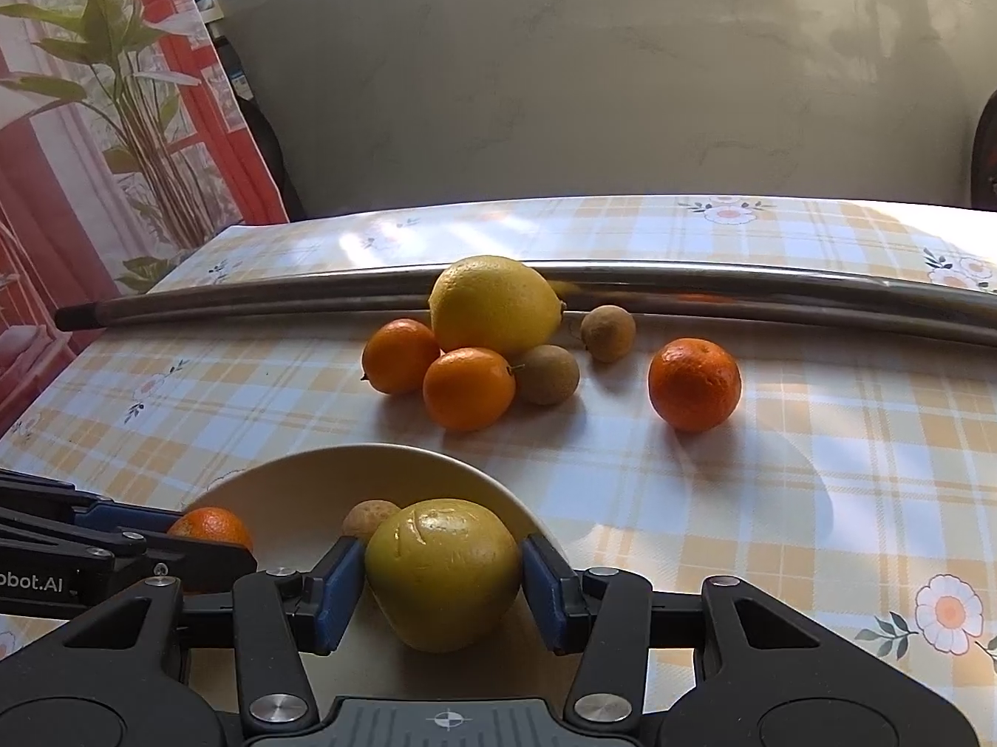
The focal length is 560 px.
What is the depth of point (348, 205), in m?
1.687
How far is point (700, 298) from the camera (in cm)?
24.8
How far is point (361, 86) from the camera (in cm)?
137.2
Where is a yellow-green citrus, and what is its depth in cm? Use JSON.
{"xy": [441, 572], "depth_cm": 12.2}
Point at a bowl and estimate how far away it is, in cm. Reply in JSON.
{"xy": [467, 473], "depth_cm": 19.3}
